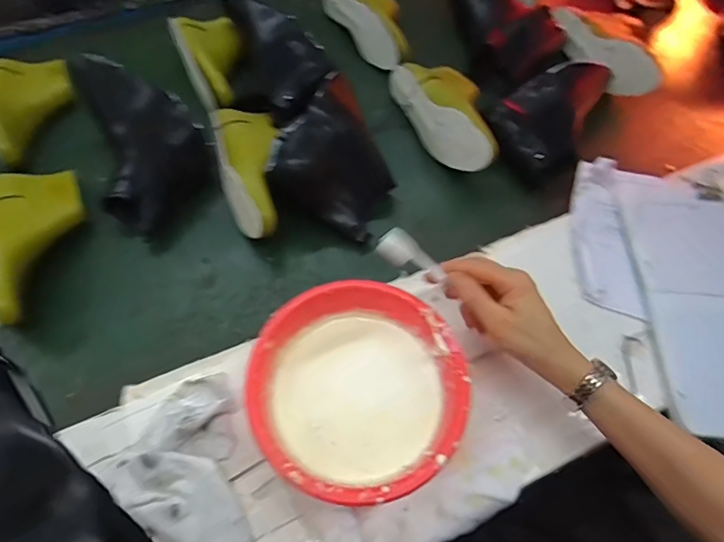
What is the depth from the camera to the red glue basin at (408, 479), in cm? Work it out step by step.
Edge pixels: (354, 279), (354, 507)
Actual size across the view ~ 21.3 cm
Size in the image = 507 - 279 = 228 px
Focal length ~ 450 px
Distance = focal length * actual size / size in the image = 450 * 21.3 / 228 = 42.0 cm
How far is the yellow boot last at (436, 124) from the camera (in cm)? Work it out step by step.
Edge pixels: (409, 62), (478, 171)
Actual size across the view ~ 19.1 cm
Size in the image = sqrt((478 - 409)**2 + (171 - 62)**2) = 129 px
Distance = focal length * actual size / size in the image = 450 * 19.1 / 129 = 66.6 cm
